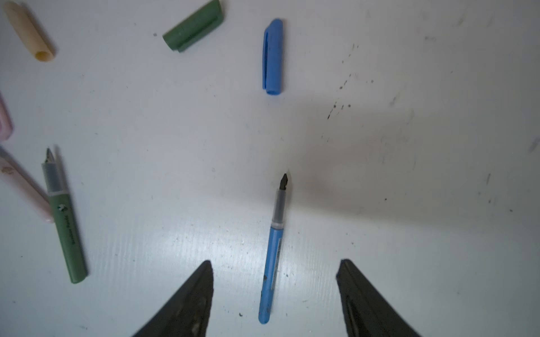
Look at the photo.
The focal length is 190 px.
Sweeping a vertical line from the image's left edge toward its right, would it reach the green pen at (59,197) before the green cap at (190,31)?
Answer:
yes
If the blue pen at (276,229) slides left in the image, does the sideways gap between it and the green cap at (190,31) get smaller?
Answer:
yes
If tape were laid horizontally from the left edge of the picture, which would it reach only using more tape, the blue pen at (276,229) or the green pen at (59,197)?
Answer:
the blue pen
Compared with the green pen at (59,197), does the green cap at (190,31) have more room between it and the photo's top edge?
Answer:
no
